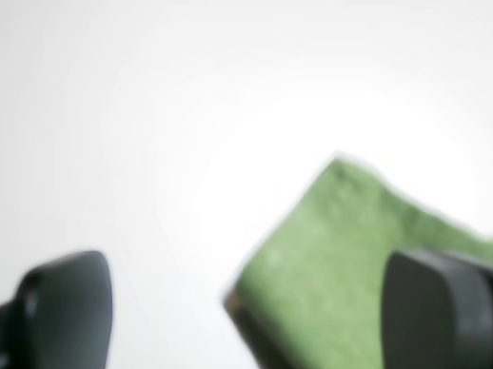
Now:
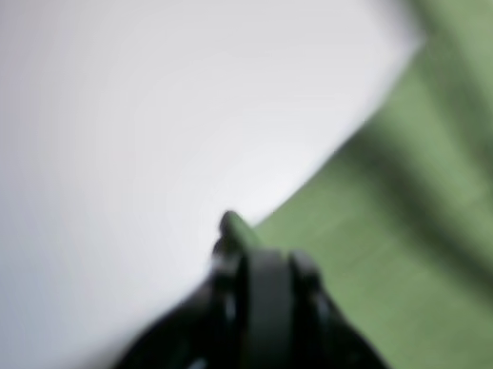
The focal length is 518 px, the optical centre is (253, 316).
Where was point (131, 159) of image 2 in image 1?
out of view
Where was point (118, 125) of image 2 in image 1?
out of view
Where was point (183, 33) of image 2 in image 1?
[38, 91]
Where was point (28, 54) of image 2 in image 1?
out of view
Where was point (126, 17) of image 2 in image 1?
out of view
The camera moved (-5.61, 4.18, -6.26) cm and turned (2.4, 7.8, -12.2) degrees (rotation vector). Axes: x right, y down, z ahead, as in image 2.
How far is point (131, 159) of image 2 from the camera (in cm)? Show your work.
In image 1: out of view, so can't triangulate
Depth by eye ~ 22.5 cm
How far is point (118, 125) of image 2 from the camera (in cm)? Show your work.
In image 1: out of view, so can't triangulate
Depth by eye ~ 22.8 cm
